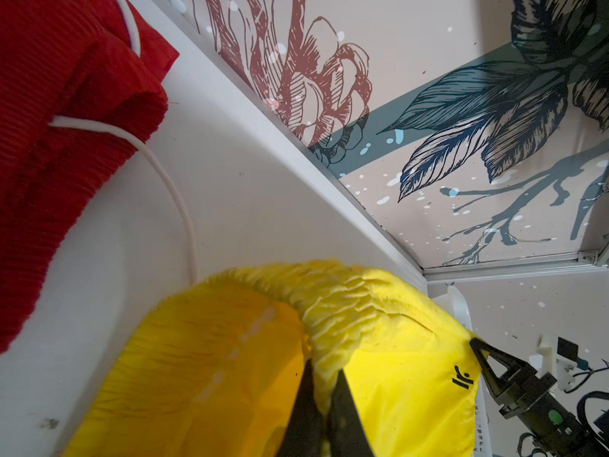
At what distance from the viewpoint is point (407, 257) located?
68.8 centimetres

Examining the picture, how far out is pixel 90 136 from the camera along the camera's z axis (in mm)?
141

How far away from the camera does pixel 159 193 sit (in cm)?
18.5

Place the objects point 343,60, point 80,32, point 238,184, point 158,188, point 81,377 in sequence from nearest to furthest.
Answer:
1. point 80,32
2. point 81,377
3. point 158,188
4. point 238,184
5. point 343,60

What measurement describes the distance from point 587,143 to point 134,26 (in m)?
0.545

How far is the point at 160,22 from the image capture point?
0.206 meters

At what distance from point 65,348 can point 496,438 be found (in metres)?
0.872

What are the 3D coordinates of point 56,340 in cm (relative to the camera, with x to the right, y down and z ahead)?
(-12.0, 5.1, 13.4)

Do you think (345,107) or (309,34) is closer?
(309,34)

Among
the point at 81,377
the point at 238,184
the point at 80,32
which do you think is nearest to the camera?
the point at 80,32

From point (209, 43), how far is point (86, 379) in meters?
0.277

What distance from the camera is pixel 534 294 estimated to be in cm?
65.7

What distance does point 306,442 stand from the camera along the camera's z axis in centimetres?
6.1

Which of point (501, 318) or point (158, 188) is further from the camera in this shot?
point (501, 318)

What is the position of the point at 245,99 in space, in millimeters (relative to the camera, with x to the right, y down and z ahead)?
(-60, -124, 267)

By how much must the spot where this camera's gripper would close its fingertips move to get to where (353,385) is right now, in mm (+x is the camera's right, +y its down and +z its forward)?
(35, 73, 118)

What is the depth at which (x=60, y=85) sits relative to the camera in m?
0.117

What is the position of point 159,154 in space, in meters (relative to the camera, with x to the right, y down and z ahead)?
(-0.102, -0.050, 0.189)

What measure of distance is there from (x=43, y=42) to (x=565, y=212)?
2.440 ft

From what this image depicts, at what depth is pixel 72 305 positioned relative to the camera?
0.461 ft

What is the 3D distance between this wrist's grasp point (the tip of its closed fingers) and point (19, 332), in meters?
0.125

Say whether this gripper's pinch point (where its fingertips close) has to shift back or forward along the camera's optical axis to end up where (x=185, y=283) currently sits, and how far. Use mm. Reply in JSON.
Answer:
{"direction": "forward", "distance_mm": 93}

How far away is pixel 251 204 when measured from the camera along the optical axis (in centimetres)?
25.1

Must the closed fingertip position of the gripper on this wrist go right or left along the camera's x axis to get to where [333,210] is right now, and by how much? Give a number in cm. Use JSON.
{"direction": "right", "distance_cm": 3.9}

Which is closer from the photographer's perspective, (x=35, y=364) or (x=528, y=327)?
(x=35, y=364)

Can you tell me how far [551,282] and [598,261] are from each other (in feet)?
0.365

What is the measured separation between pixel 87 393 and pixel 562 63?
1.565ft
